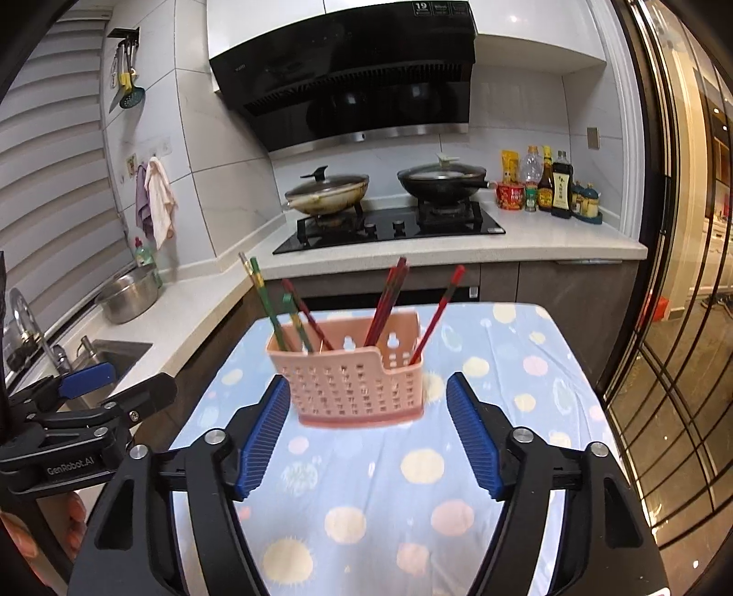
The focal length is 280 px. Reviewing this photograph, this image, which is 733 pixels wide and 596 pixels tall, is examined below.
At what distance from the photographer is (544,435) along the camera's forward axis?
30.6cm

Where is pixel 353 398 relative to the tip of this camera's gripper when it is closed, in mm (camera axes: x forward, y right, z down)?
(226, -20, 80)

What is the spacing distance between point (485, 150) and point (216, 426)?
135.4cm

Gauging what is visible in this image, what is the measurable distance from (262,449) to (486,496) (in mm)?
303

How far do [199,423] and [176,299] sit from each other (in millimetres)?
528

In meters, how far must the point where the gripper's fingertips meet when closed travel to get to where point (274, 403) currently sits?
0.05

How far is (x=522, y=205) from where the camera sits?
99.3 centimetres

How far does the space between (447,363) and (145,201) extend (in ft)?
3.37

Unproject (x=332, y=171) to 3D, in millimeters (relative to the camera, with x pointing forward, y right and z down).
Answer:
(1196, -163, -628)

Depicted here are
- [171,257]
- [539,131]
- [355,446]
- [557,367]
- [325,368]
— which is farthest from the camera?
[539,131]

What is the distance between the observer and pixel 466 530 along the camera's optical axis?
22.8 centimetres

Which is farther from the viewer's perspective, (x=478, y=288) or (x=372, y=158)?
(x=372, y=158)

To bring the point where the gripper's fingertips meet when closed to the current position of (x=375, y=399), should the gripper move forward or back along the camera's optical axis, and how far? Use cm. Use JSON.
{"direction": "forward", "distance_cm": 22.3}

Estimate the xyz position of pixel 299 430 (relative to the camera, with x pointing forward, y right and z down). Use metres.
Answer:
(0.386, -0.101, 0.181)

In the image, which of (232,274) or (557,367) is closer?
(557,367)

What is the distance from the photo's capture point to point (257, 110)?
866mm

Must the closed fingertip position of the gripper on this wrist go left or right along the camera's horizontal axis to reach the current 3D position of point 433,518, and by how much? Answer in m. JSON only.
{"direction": "right", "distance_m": 0.072}

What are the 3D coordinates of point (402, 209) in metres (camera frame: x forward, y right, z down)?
(1.167, 0.149, -0.425)

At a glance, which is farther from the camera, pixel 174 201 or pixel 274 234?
pixel 274 234

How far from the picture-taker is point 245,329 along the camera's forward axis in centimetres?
79.0

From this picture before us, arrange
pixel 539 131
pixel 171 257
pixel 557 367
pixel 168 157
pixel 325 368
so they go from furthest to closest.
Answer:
pixel 539 131 > pixel 171 257 > pixel 168 157 > pixel 557 367 > pixel 325 368

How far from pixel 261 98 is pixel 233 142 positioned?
21.0 cm

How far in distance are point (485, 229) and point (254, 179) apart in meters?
0.94

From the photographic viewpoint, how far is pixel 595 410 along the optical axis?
30.8cm

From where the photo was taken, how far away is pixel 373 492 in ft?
0.96

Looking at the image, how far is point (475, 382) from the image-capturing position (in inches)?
16.39

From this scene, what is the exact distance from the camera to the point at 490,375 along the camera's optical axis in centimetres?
42.1
